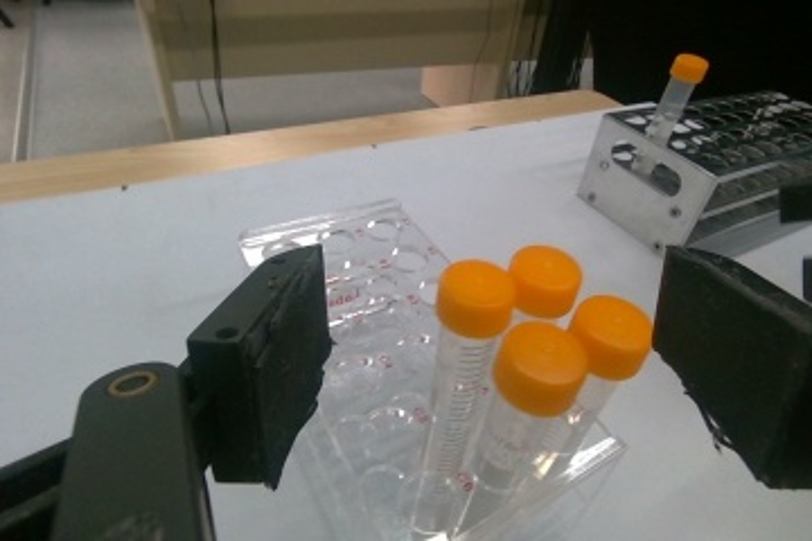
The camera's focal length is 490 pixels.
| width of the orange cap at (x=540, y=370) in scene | 1.9 centimeters |
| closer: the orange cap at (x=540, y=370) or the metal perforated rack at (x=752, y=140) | the orange cap |
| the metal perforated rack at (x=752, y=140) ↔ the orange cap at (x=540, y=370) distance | 35.5 centimeters |
